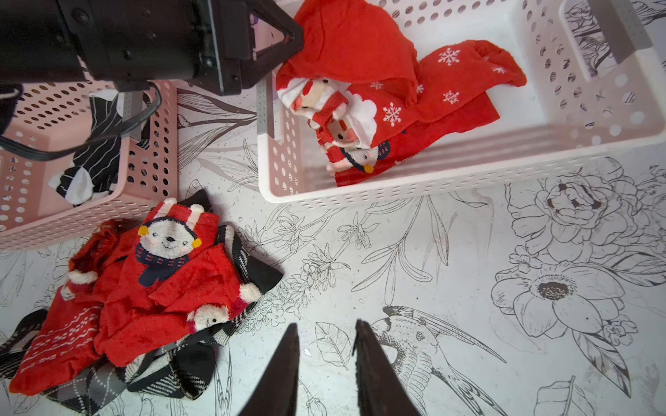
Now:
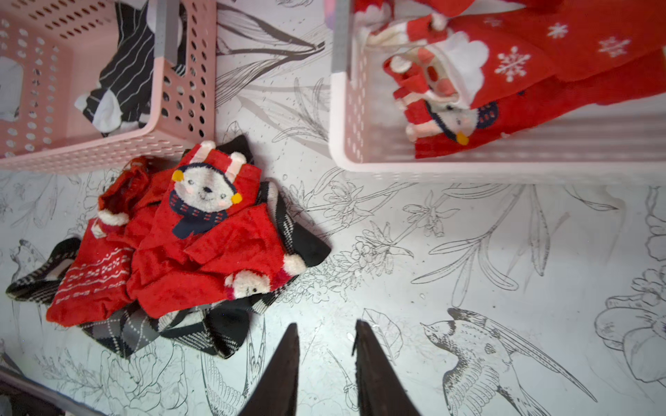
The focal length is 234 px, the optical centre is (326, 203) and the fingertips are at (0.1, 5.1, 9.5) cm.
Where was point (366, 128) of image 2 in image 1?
[300, 170]
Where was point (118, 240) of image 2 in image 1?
[87, 300]
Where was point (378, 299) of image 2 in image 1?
[327, 311]
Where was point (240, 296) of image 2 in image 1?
[201, 328]
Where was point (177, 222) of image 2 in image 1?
[142, 272]
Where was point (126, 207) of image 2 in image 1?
[95, 266]
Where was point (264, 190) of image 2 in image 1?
[222, 232]
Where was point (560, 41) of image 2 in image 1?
[420, 95]
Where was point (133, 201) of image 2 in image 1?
[101, 260]
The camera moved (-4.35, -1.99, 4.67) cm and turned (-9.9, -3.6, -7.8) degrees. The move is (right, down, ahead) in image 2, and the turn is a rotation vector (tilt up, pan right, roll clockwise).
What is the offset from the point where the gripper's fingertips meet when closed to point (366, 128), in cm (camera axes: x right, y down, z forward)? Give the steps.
In image 1: (300, 170)
Lens distortion: small
Without the rotation = (300, 170) rotated by (9.9, 3.6, 7.8) degrees = (322, 125)
Parallax in x = 322 - 366 = -44 px
Pixels from centre = 322 - 326 = -4 px
Depth = (focal length · move right - pixels from centre · move ahead) / parallax = (234 · (-4.35) - (-4) · 4.67) / (-44) = (-1017.9 - (-18.68)) / (-44) = -999.22 / (-44) = 22.7 cm
Right of the camera ≈ 3.9 cm
Down from the camera ≈ -6.9 cm
Offset = (right, down, depth) - fingertips = (3.9, -6.9, 22.7) - (0.1, 5.1, 9.5) = (3.8, -12.0, 13.2) cm
Between the fingers? no
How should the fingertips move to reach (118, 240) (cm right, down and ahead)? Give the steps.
In image 1: (87, 300)
Lens distortion: small, but non-square pixels can throw off triangulation
Depth ≈ 24.2 cm
Right of the camera ≈ -21.5 cm
Down from the camera ≈ 3.6 cm
Offset = (right, down, depth) - fingertips = (-21.5, 3.6, 24.2) - (0.1, 5.1, 9.5) = (-21.6, -1.5, 14.7) cm
Between the fingers? no
